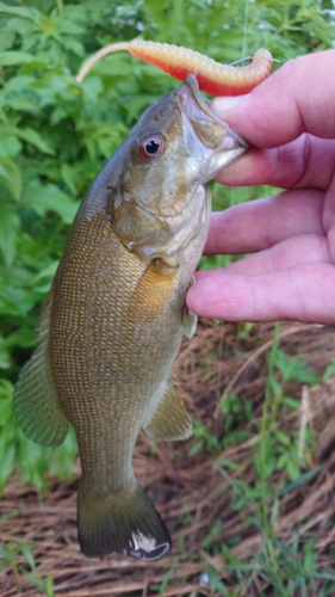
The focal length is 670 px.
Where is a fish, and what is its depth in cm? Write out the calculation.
Pixel: (128, 315)
Endpoints: (81, 548), (188, 75)
Size in the image = √((188 − 81)² + (548 − 75)²) = 485 px
Real size ≈ 20.2 cm
Distance = focal length × real size / size in the image = 670 × 20.2 / 485 = 27.9 cm
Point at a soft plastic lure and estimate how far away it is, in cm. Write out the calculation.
Pixel: (193, 63)
Endpoints: (93, 54), (267, 75)
Size in the image = √((267 − 93)² + (75 − 54)²) = 175 px
Real size ≈ 6.8 cm
Distance = focal length × real size / size in the image = 670 × 6.8 / 175 = 26.0 cm
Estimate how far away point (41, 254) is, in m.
0.380
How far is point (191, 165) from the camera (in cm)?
25.9
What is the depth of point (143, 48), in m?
0.257
